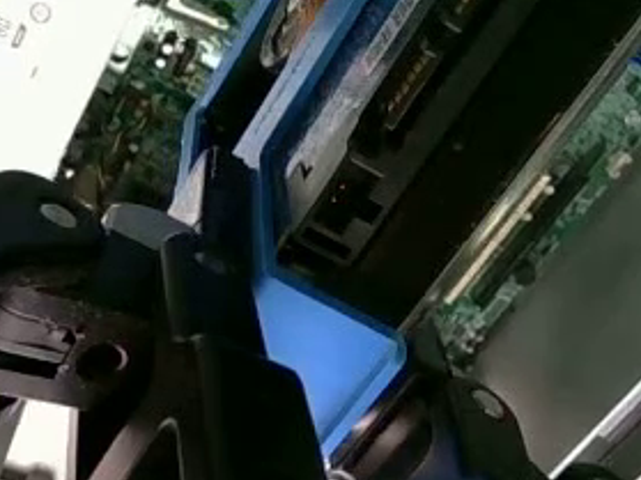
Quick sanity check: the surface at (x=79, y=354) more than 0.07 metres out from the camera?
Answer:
Yes.
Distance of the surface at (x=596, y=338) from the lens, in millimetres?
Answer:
429 millimetres.
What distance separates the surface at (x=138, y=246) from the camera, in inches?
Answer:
4.7 inches.
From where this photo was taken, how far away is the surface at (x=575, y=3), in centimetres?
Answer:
12.4 centimetres.
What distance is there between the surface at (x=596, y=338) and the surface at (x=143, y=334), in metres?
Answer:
0.355 metres.
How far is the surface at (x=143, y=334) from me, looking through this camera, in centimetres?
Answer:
10.8 centimetres.
